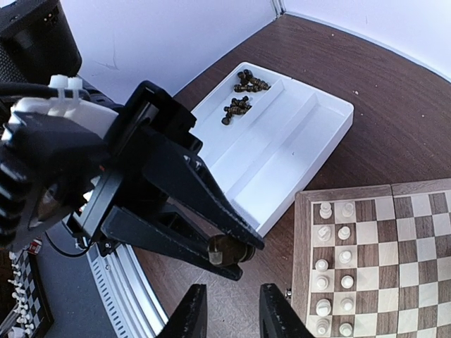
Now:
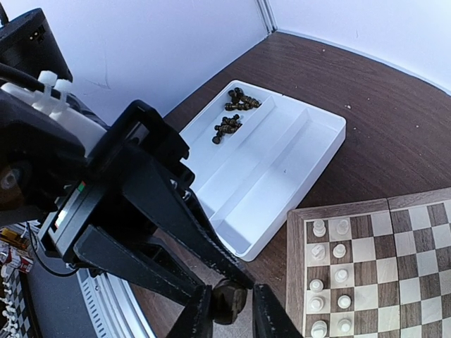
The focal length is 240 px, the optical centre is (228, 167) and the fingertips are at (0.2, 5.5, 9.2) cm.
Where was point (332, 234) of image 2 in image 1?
[338, 217]
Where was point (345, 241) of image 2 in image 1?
[350, 223]
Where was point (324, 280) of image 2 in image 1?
[329, 260]
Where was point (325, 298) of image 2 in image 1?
[329, 278]
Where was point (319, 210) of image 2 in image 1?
[326, 192]
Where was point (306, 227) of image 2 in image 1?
[313, 208]
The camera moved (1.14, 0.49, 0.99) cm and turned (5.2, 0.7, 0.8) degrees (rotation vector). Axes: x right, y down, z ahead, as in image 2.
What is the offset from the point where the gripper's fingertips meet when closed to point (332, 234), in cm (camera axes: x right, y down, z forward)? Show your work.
In image 1: (338, 217)
Lens distortion: too large to triangulate
Depth by eye ≈ 28.2 cm
Right of the camera ≈ 13.5 cm
Down from the camera ≈ 8.8 cm
From the fingertips = (right, down, depth) - fingertips = (13.5, 8.8, 28.2) - (0.2, 5.5, 9.2) = (13.3, 3.3, 19.0) cm
Would closing now pinch that exact spot? no
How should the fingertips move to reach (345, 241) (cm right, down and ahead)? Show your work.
In image 1: (350, 223)
Lens distortion: too large to triangulate
Depth by eye ≈ 27.0 cm
Right of the camera ≈ 14.8 cm
Down from the camera ≈ 9.4 cm
From the fingertips = (right, down, depth) - fingertips = (14.8, 9.4, 27.0) - (0.2, 5.5, 9.2) = (14.6, 3.9, 17.8) cm
Would closing now pinch that exact spot? no
